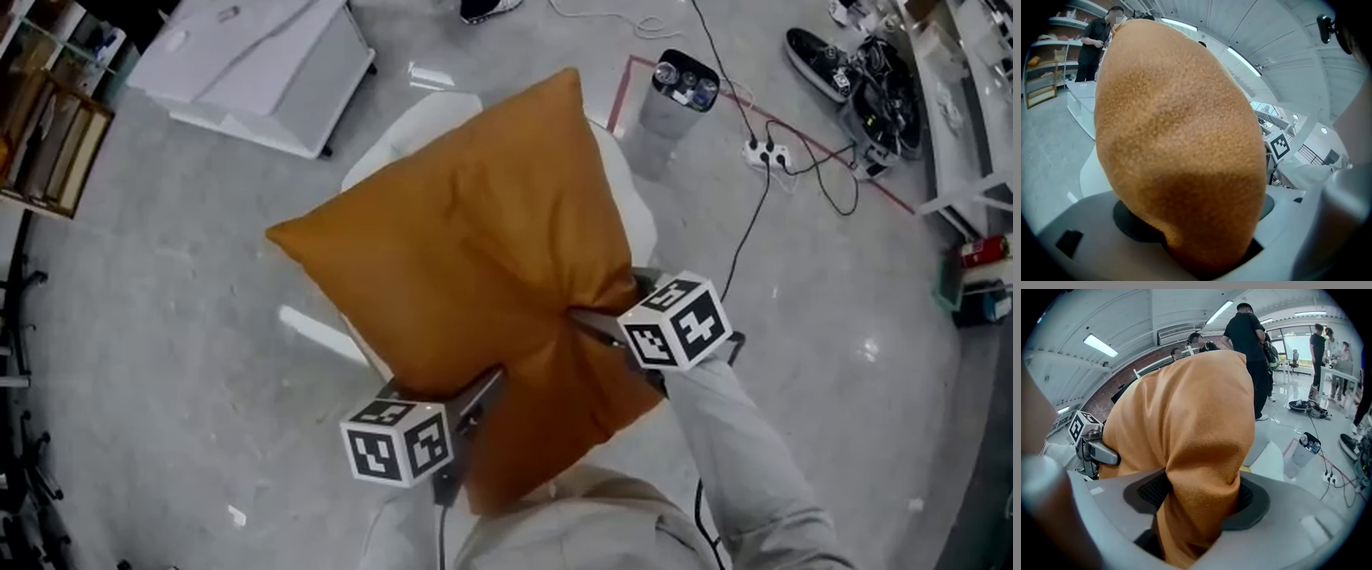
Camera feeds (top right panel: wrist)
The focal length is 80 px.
<question>Where along the depth axis is the spot at <1266, 93>, counting from the camera? No need to be exact.</question>
<answer>roughly 2.6 meters</answer>
<question>I'm checking: the spot at <1245, 87> further than 7 meters from the camera? Answer yes or no.</question>
<answer>no</answer>
<question>Which is more close to camera, the spot at <1257, 100> or the spot at <1263, 97>?</question>
<answer>the spot at <1263, 97></answer>
